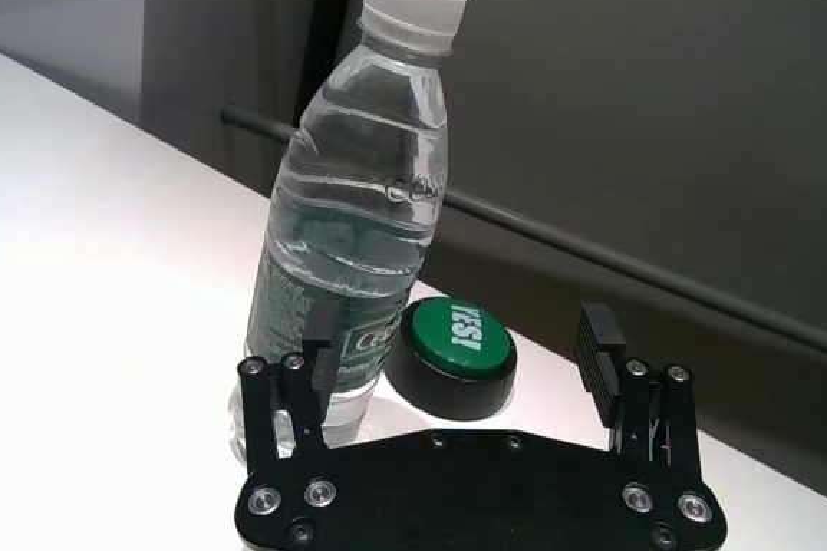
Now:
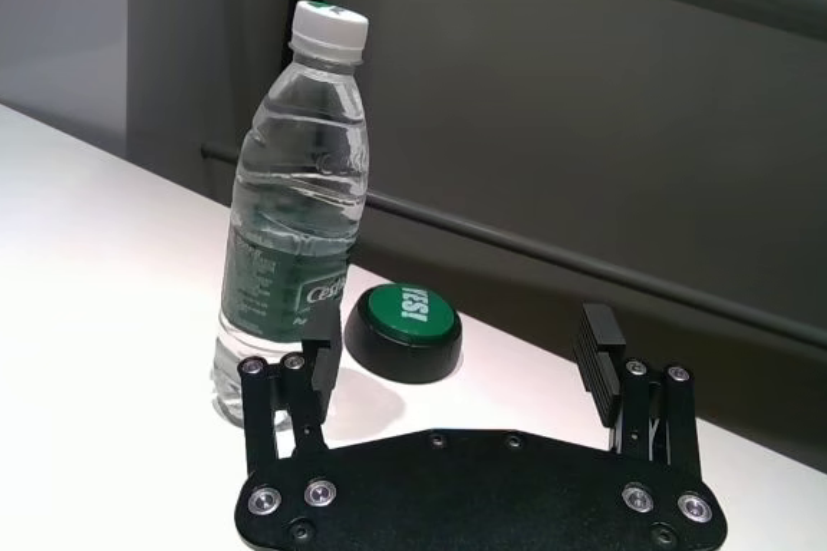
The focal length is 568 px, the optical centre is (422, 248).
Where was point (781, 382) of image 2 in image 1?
[822, 399]
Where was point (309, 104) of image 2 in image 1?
[379, 100]
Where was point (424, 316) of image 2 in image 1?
[477, 343]
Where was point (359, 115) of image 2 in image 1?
[441, 121]
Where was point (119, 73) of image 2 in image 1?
[135, 28]
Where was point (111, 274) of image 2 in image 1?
[115, 267]
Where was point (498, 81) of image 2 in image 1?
[548, 57]
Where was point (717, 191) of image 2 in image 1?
[778, 194]
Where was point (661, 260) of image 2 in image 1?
[707, 263]
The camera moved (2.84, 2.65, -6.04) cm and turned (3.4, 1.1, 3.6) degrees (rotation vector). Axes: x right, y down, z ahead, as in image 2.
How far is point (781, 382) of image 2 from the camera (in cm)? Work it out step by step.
In image 1: (822, 399)
Lens distortion: small
With the camera's turn undone = (822, 399) rotated by (-3.4, -1.1, -3.6) degrees = (822, 408)
Shift in x = 822 - 781 = 41 px
Pixels from centre = 822 - 422 = 400 px
Depth = (focal length * move right - pixels from centre * move ahead) / shift = (568 * 2.84 - 400 * (-6.04)) / 41 = (1613.12 - (-2416)) / 41 = 4029.12 / 41 = 98.3 cm
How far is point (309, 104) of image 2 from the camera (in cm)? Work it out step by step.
In image 1: (379, 100)
Lens distortion: small
With the camera's turn undone = (379, 100) rotated by (-3.4, -1.1, -3.6) degrees = (361, 139)
Shift in x = 361 - 309 = 52 px
Pixels from centre = 361 - 422 = -61 px
Depth = (focal length * move right - pixels from centre * move ahead) / shift = (568 * 2.84 - (-61) * (-6.04)) / 52 = (1613.12 - 368.44) / 52 = 1244.68 / 52 = 23.9 cm
